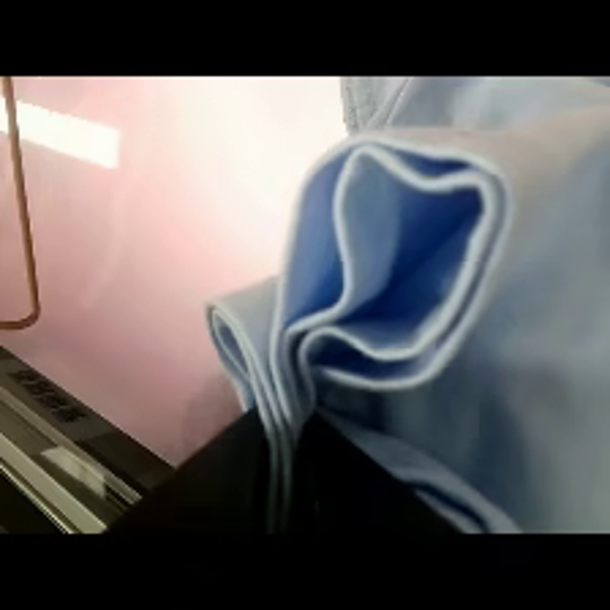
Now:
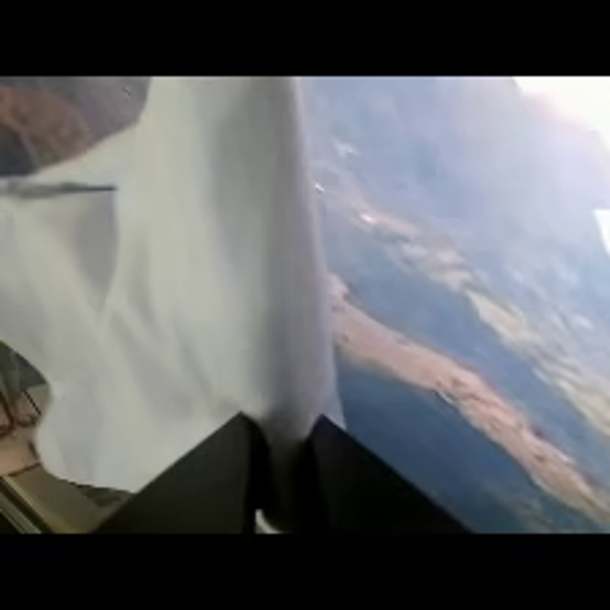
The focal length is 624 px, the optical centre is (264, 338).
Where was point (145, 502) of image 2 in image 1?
on the gripper
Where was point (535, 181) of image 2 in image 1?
out of view
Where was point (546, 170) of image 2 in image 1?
out of view
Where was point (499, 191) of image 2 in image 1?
out of view
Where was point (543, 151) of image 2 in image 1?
out of view
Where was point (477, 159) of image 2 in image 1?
out of view
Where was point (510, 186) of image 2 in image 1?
out of view
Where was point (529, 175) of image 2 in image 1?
out of view
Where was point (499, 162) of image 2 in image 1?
out of view
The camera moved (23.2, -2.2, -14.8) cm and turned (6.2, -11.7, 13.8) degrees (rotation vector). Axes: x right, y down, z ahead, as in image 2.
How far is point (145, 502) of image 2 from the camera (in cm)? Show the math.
Match in image 1: it moves with the camera, so can't triangulate
Depth by eye ≈ 10.9 cm
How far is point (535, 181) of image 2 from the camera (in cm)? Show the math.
Match in image 1: out of view, so can't triangulate
Depth by eye ≈ 16.4 cm
